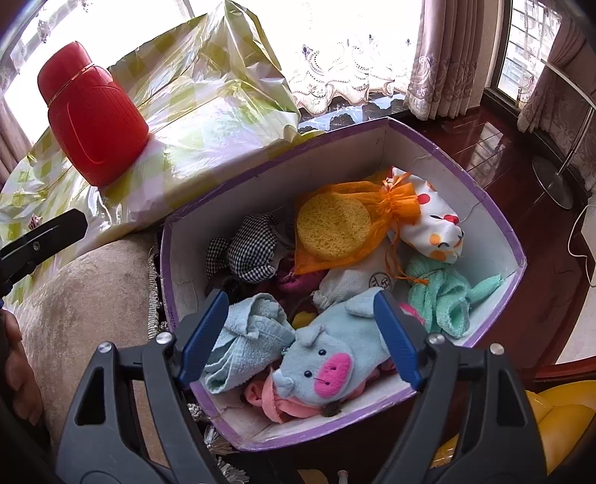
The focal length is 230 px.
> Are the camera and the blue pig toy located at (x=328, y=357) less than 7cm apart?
no
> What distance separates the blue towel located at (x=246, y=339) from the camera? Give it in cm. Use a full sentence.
The blue towel located at (x=246, y=339) has a depth from the camera of 17.6cm.
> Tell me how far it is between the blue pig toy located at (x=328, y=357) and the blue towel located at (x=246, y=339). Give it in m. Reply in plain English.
Straight-line distance, the blue pig toy located at (x=328, y=357) to the blue towel located at (x=246, y=339): 0.070m.
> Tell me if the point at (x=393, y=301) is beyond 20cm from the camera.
no
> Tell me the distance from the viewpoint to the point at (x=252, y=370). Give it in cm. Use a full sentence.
From the viewpoint of this photo, the point at (x=252, y=370) is 16.5cm away.
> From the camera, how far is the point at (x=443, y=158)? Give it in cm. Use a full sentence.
The camera sees the point at (x=443, y=158) at a depth of 21.4cm.
